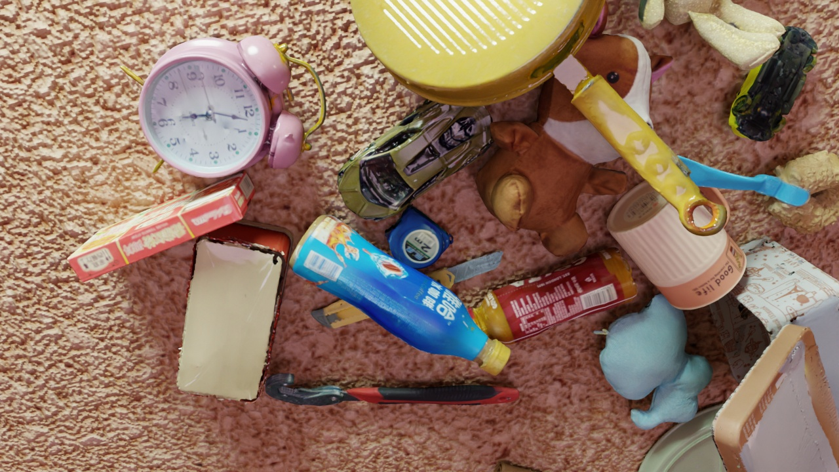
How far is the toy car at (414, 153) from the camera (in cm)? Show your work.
Edge pixels: (345, 205), (485, 106)
Real span: about 15.6 cm
Span in pixels = sqrt((485 - 345)^2 + (205 - 106)^2) = 171 px
Focal length: about 600 px
Distance = focal length * real span / span in pixels = 600 * 15.6 / 171 = 54.7 cm
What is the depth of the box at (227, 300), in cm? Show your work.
Edge pixels: (246, 221), (217, 397)
Real span: about 17.1 cm
Span in pixels = sqrt((246 - 217)^2 + (397 - 221)^2) = 178 px
Distance = focal length * real span / span in pixels = 600 * 17.1 / 178 = 57.6 cm
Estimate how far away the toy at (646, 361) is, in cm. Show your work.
Edge pixels: (629, 313), (685, 422)
Real span: about 13.1 cm
Span in pixels = sqrt((685 - 629)^2 + (422 - 313)^2) = 123 px
Distance = focal length * real span / span in pixels = 600 * 13.1 / 123 = 63.9 cm
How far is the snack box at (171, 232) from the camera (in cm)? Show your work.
Edge pixels: (70, 264), (253, 191)
Real span: about 17.6 cm
Span in pixels = sqrt((253 - 70)^2 + (264 - 191)^2) = 197 px
Distance = focal length * real span / span in pixels = 600 * 17.6 / 197 = 53.6 cm
